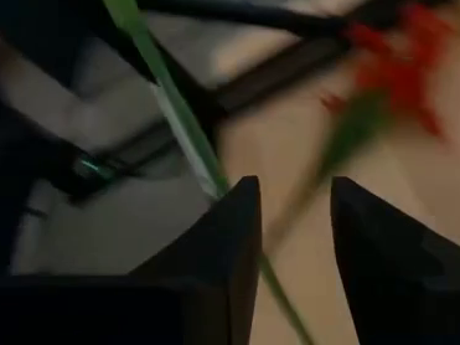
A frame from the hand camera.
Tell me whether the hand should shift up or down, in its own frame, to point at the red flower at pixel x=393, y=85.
Move down.
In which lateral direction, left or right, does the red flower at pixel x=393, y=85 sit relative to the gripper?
For the red flower at pixel x=393, y=85, it's right.
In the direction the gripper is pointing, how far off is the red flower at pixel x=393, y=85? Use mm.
About 284 millimetres, forward only.
